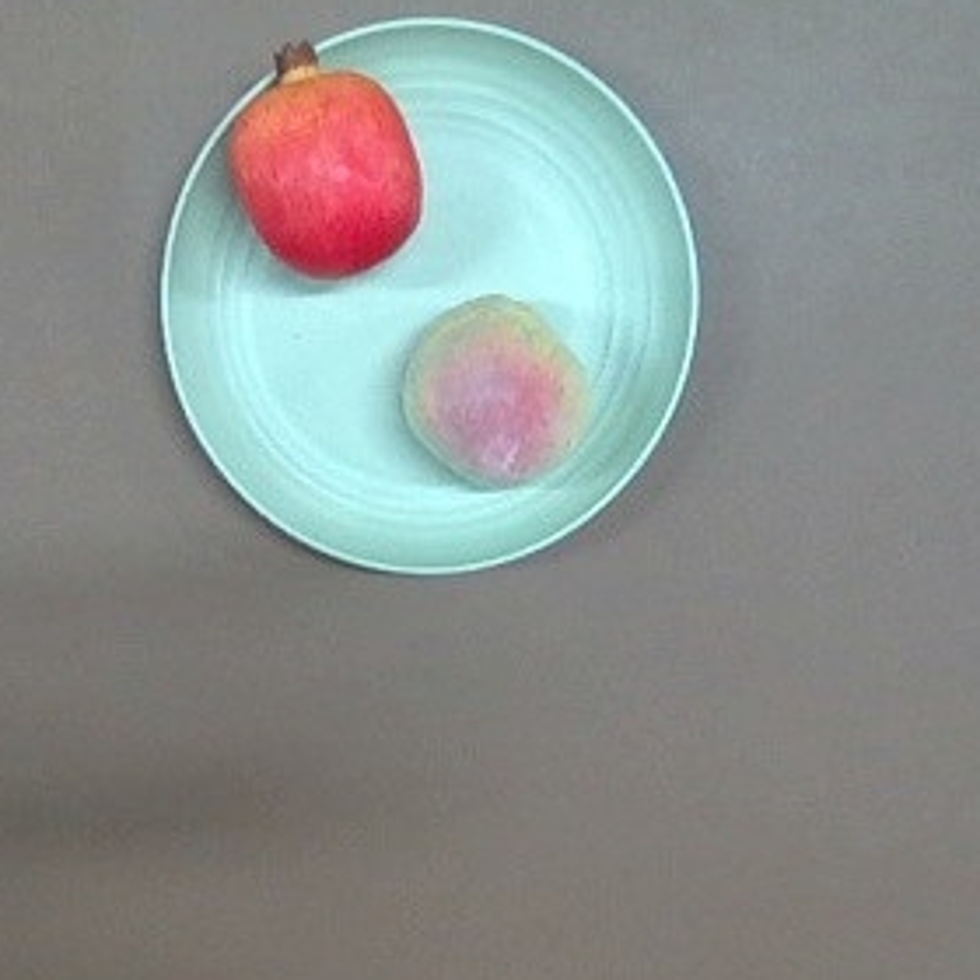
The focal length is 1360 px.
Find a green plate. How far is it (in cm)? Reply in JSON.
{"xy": [554, 208], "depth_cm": 57.8}
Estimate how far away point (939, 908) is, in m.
0.662
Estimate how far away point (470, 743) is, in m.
0.641
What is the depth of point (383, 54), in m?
0.556
